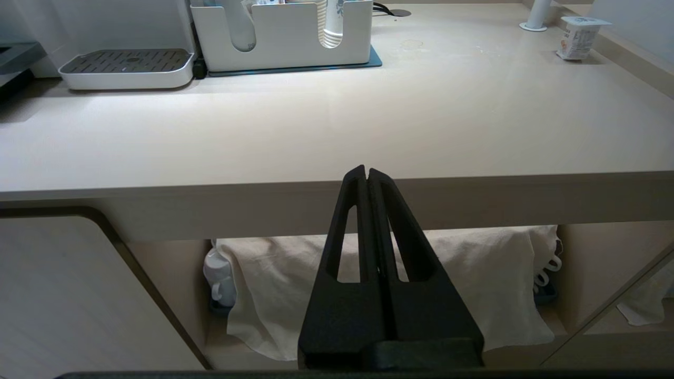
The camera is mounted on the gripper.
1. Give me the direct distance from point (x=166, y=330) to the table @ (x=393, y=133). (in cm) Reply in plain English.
Close to 51.1 cm.
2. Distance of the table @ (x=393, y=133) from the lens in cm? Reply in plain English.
About 44.6 cm from the camera.
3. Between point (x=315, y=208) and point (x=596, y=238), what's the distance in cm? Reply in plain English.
Somewhere around 60.0 cm.
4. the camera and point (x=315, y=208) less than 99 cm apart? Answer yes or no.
yes
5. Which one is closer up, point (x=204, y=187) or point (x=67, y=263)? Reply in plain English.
The closer one is point (x=204, y=187).
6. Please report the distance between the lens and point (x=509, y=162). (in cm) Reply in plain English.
That's 40.5 cm.
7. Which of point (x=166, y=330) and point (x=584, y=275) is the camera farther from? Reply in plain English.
Point (x=584, y=275) is deeper.
